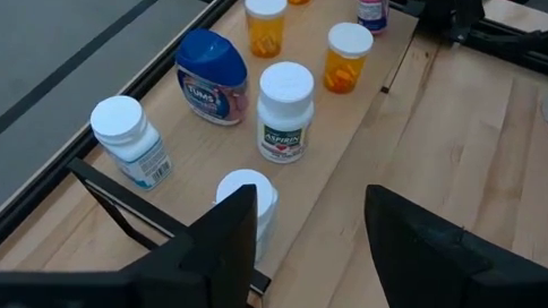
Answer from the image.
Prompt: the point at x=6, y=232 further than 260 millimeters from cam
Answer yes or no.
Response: Yes

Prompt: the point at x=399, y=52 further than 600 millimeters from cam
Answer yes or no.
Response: No

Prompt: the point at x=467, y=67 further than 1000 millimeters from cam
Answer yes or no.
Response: No

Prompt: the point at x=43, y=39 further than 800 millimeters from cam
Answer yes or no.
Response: Yes

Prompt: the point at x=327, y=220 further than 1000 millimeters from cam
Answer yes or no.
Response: No

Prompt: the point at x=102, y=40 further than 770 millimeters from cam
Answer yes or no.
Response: Yes

